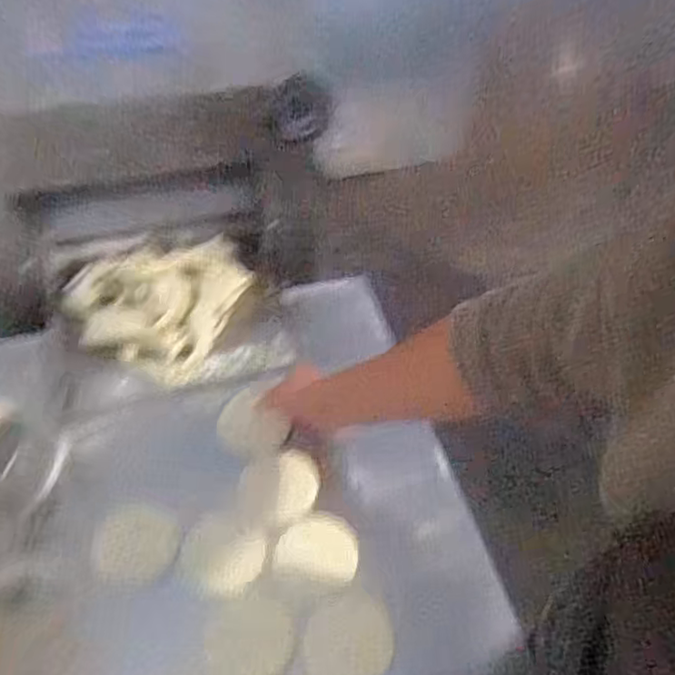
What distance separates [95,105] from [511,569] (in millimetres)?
798

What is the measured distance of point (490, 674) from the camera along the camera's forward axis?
0.655m

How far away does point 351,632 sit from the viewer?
2.251 ft

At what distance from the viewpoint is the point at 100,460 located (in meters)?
0.812

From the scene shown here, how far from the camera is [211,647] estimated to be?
67.4 centimetres

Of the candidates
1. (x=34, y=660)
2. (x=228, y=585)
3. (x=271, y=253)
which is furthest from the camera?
(x=271, y=253)

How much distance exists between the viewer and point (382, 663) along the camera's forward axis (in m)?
0.667

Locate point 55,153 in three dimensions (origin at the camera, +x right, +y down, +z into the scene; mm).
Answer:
(-405, -264, 930)

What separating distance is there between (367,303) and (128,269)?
359 mm

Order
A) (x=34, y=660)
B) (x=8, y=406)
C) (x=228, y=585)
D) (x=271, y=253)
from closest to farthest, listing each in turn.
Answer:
(x=34, y=660)
(x=228, y=585)
(x=8, y=406)
(x=271, y=253)

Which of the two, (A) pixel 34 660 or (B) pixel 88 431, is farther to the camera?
(B) pixel 88 431

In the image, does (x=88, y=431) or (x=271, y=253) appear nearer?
(x=88, y=431)

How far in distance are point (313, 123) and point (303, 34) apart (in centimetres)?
18.7

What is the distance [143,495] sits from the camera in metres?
0.803

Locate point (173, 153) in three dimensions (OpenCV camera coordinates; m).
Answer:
(-0.247, -0.276, 0.963)

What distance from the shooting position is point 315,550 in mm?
736

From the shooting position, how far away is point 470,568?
0.723m

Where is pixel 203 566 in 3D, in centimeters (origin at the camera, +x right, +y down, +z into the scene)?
(-15.9, 27.2, 73.8)

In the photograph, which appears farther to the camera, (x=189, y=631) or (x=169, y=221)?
(x=169, y=221)

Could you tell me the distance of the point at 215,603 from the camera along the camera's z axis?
2.311 feet

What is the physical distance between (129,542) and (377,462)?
323 mm

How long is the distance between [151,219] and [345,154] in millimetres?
355

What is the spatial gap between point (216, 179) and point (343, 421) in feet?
1.758
